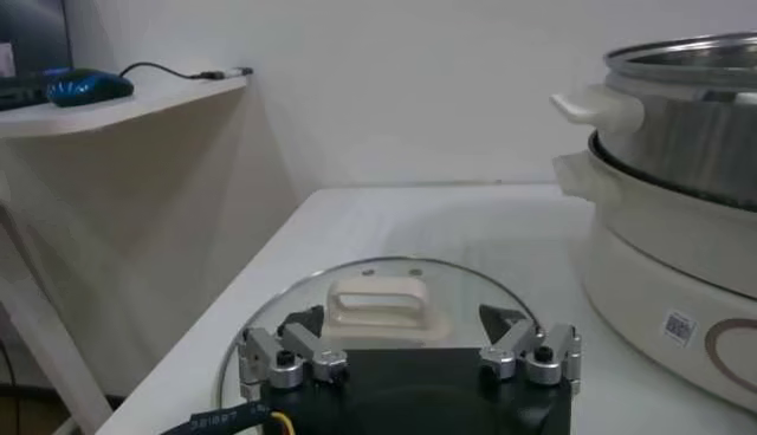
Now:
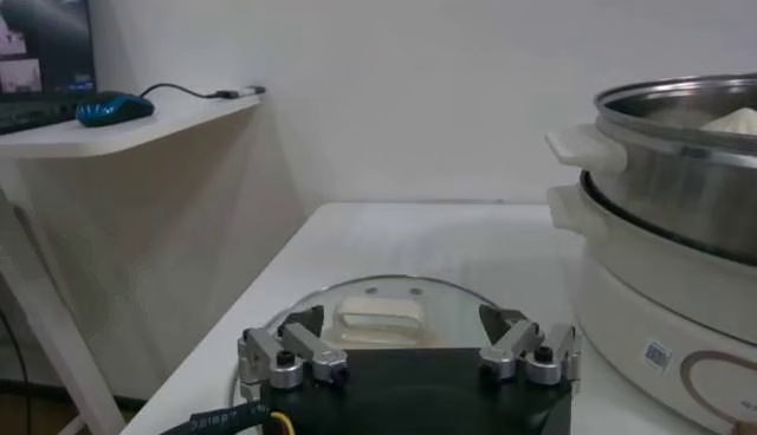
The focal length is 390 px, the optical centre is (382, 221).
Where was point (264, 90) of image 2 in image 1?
[252, 71]
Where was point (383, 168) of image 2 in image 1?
[378, 151]
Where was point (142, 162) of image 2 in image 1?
[126, 152]
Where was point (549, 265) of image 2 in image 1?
[553, 243]
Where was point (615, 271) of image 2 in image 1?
[630, 239]
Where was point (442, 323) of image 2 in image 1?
[444, 304]
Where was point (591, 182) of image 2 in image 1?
[602, 147]
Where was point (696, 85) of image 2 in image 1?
[711, 45]
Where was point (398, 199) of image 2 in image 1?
[393, 182]
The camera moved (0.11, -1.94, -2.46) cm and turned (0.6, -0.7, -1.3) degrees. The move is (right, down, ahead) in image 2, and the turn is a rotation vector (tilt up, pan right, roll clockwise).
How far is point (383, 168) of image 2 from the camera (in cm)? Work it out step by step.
Match in image 1: (378, 151)
Lens distortion: small
With the camera's turn undone = (378, 151) rotated by (-0.6, 0.7, 1.3) degrees = (384, 155)
Shift in y = 155 - 168 = -13 px
Pixels from centre = 155 - 221 = -66 px
Depth = (focal length * move down - pixels from centre * move ahead) / shift = (390 * (-1.94) - (-66) * (-2.46)) / (-13) = (-756.6 - 162.36) / (-13) = -918.96 / (-13) = 70.7 cm
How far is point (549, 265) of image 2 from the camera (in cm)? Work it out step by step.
Match in image 1: (553, 243)
Lens distortion: small
With the camera's turn undone = (553, 243) rotated by (-0.6, 0.7, 1.3) degrees = (558, 251)
Shift in y = 251 - 265 = -14 px
Pixels from centre = 251 - 221 = 30 px
Depth = (focal length * move down - pixels from centre * move ahead) / shift = (390 * (-1.94) - 30 * (-2.46)) / (-14) = (-756.6 - (-73.8)) / (-14) = -682.8 / (-14) = 48.8 cm
